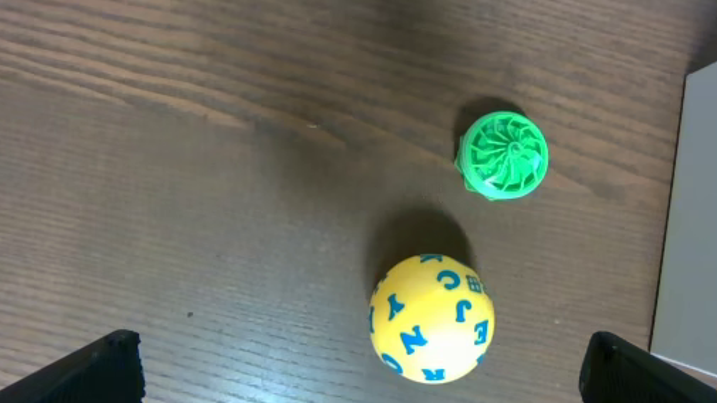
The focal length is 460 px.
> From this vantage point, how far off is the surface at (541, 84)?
30.1 cm
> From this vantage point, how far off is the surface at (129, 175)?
27.9 cm
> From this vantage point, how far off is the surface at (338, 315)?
27.8 cm
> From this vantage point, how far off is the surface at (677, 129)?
30.4 cm
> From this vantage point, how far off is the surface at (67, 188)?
27.5 cm
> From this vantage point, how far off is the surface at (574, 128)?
29.9 cm
